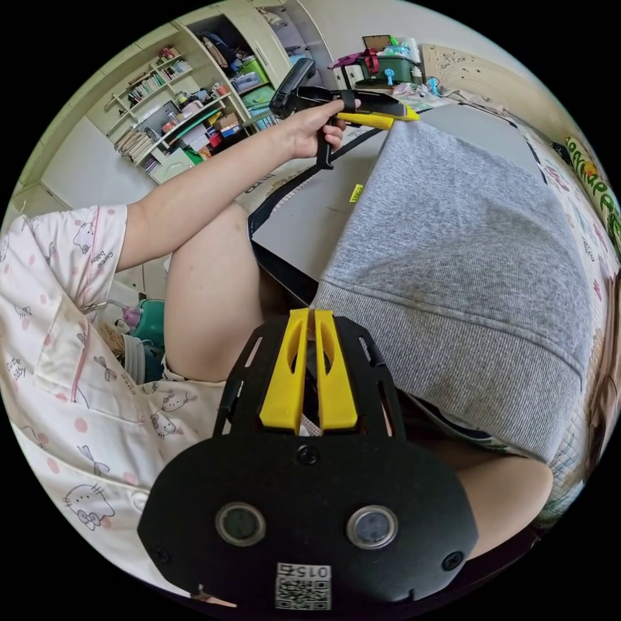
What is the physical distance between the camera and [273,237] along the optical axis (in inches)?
11.56

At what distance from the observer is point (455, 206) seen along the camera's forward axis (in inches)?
7.04

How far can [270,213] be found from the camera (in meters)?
0.33

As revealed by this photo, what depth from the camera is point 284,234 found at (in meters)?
0.29
